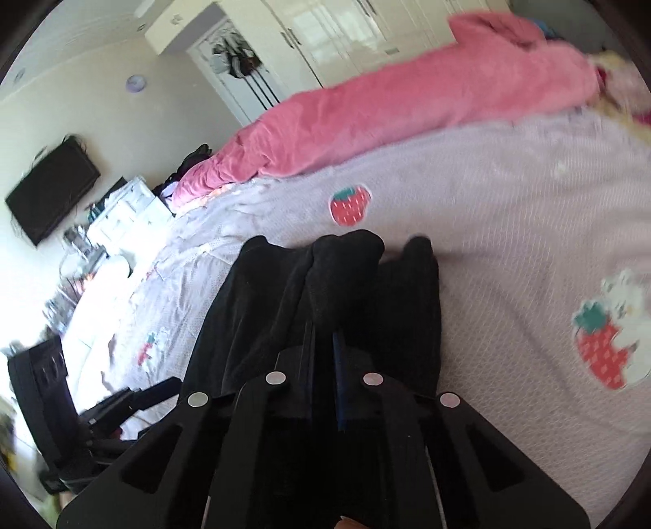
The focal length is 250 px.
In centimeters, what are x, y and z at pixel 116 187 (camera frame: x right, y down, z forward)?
(-153.1, -59.3, 129.5)

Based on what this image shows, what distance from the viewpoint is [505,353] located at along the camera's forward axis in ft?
0.41

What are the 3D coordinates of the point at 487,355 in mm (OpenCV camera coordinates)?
(110, 59, 134)

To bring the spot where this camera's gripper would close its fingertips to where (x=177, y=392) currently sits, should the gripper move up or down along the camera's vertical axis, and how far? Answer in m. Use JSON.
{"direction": "down", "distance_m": 0.084}

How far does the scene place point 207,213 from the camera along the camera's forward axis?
607 millimetres

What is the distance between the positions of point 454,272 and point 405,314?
0.08m

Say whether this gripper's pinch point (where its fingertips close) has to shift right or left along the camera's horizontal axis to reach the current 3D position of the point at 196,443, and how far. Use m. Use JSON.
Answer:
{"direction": "left", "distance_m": 0.035}

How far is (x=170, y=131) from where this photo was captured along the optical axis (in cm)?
198.6

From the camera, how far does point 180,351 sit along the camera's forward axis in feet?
1.01

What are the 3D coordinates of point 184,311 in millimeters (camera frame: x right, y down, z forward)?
(-236, 74, 372)

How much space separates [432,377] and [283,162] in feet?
1.61

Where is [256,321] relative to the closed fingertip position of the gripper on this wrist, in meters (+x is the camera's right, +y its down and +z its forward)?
(-0.048, 0.001, 0.036)

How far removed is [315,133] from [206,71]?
3.50 meters

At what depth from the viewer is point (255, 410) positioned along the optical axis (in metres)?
0.06

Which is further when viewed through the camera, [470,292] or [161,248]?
[161,248]

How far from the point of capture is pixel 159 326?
38.4cm

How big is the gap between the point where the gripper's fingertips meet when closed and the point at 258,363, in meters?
0.04

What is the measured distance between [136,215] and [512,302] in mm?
1938

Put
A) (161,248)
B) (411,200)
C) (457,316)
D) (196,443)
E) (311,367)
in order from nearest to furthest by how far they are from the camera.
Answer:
(196,443) → (311,367) → (457,316) → (411,200) → (161,248)

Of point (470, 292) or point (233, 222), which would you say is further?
point (233, 222)

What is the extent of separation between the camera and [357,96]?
35.3cm

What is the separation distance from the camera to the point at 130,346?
0.40 m

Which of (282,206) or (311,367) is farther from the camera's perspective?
(282,206)

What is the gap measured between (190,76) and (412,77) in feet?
11.35

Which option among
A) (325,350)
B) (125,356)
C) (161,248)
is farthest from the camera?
(161,248)

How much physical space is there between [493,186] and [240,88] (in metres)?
3.60

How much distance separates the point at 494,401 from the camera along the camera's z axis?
0.363 feet
